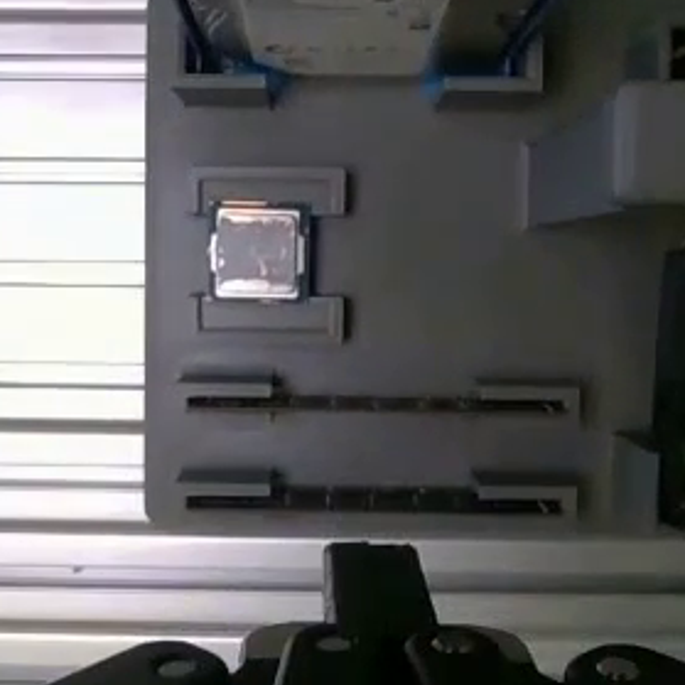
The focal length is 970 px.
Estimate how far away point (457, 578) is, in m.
0.377
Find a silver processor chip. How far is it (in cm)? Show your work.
Pixel: (256, 239)
Endpoints: (209, 252), (305, 252)
Size in the image = 305 - 209 = 96 px
Actual size ≈ 3.5 cm
Distance = focal length · actual size / size in the image = 970 · 3.5 / 96 = 35.4 cm
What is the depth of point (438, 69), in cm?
33.8
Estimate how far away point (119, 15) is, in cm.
36.9
